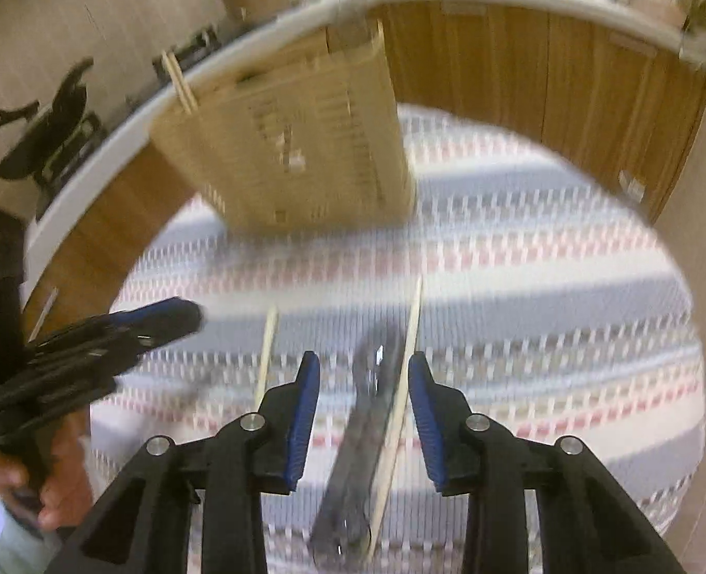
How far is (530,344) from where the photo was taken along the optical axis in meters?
0.187

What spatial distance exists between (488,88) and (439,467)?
111.0 cm

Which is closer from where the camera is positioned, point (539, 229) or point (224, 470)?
point (224, 470)

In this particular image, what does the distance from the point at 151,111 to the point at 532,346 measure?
2.109 feet

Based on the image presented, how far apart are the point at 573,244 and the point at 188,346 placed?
343mm

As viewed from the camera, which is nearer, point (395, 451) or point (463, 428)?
point (463, 428)

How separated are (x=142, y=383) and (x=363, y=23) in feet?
3.306

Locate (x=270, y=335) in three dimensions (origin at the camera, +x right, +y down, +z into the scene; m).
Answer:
(-0.066, 0.038, 0.247)

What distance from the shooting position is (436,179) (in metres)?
0.276

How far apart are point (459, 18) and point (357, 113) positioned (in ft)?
2.932

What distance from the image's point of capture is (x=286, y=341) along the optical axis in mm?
240

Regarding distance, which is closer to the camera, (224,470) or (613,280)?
(224,470)

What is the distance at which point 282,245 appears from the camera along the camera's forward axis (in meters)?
0.289

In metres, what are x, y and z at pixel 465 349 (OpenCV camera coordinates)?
(0.074, 0.041, 0.200)

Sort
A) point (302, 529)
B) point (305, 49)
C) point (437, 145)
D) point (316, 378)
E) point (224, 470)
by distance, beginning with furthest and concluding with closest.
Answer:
1. point (437, 145)
2. point (305, 49)
3. point (302, 529)
4. point (316, 378)
5. point (224, 470)

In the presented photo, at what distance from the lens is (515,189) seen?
246 millimetres

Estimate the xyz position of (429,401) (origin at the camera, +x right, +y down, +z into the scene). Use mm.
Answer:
(23, 35, 91)

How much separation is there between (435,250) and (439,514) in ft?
0.624

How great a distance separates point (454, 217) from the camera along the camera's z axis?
0.251 m

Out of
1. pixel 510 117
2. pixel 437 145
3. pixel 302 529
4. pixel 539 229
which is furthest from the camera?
pixel 510 117

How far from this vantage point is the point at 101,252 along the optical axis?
0.457m

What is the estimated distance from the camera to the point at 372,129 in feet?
0.612

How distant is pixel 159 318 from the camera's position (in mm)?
159
